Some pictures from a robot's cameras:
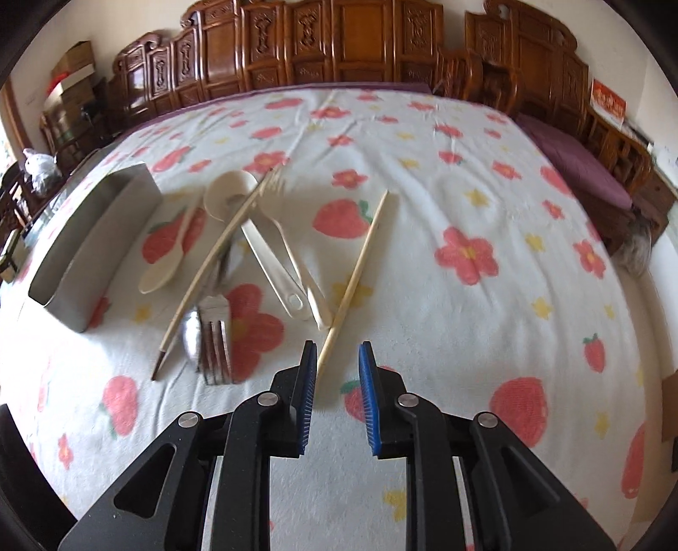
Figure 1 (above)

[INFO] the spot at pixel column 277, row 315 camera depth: 168 millimeters
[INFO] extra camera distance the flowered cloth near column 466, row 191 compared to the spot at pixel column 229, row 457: 179 millimeters
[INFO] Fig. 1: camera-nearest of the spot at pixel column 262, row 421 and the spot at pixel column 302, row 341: the spot at pixel column 262, row 421
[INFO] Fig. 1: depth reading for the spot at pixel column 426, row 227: 205 millimeters
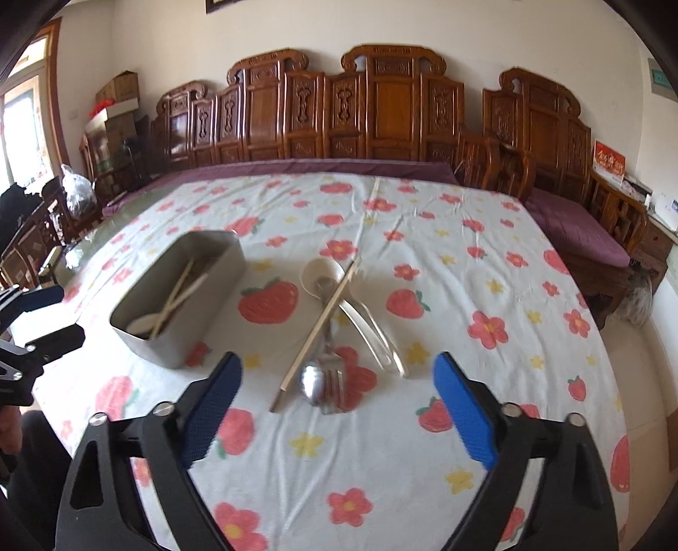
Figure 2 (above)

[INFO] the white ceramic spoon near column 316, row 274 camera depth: 336 millimeters
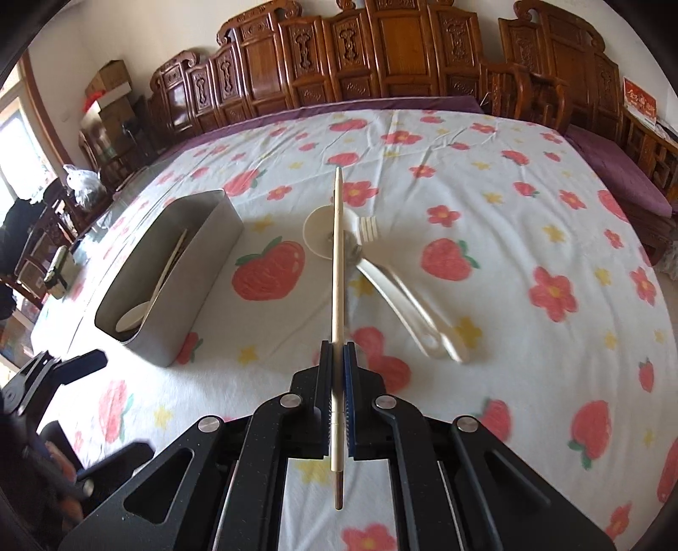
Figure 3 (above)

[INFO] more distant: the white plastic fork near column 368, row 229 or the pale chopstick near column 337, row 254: the white plastic fork
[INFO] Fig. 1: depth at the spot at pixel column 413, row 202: 224 millimeters
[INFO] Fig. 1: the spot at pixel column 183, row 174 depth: 292 millimeters
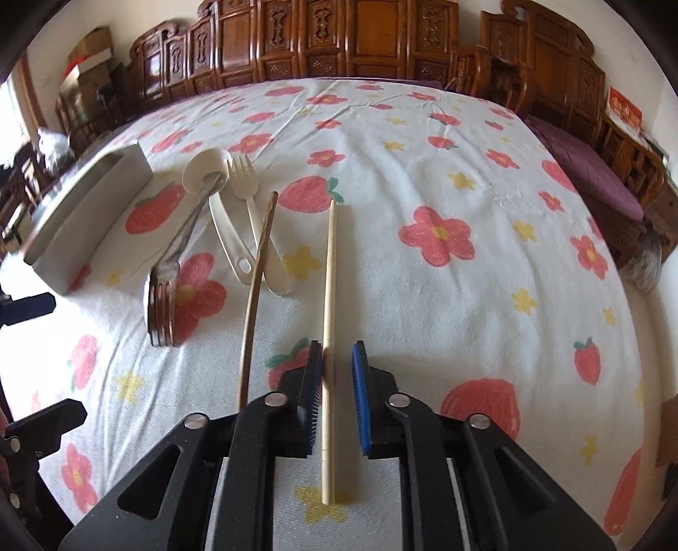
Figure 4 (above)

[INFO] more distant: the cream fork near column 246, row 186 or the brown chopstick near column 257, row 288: the cream fork
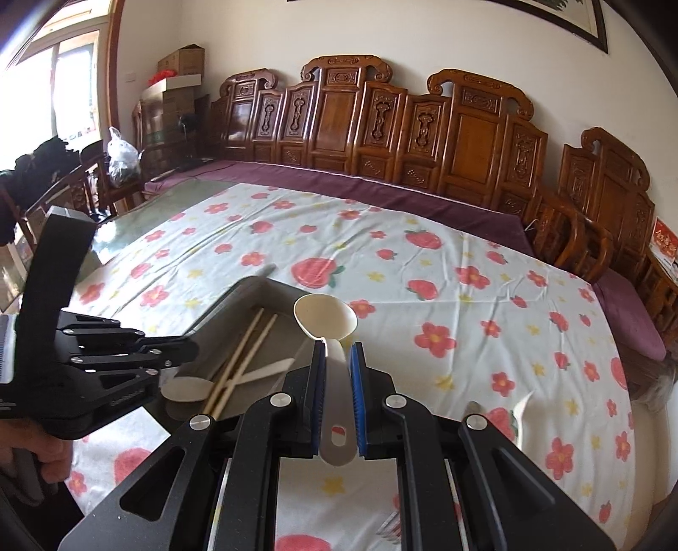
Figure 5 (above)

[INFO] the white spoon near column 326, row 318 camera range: 221 millimeters
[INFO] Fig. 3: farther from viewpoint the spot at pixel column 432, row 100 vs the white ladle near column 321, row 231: the spot at pixel column 432, row 100
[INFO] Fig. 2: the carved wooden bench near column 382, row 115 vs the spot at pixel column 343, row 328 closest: the spot at pixel column 343, row 328
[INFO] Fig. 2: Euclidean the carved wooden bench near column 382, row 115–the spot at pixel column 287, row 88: 530 millimeters
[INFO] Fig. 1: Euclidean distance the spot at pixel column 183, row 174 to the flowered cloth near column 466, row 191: 357 millimeters
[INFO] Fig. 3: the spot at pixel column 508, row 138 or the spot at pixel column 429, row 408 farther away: the spot at pixel column 508, row 138
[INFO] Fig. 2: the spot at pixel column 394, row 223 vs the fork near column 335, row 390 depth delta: 237 millimeters
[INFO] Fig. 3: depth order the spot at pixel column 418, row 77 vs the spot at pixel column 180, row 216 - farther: the spot at pixel column 418, row 77
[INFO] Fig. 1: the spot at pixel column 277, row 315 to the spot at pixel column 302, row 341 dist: 26 millimeters
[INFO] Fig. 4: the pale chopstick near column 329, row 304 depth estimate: 143 millimeters
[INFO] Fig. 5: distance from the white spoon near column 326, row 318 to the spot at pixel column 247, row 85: 1774 millimeters
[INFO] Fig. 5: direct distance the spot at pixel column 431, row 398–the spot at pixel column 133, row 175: 1975 millimeters
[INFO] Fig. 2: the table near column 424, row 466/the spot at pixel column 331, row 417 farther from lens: the spot at pixel column 331, row 417
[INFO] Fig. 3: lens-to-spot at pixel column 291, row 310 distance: 218 millimeters
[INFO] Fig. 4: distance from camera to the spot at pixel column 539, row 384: 110 millimeters
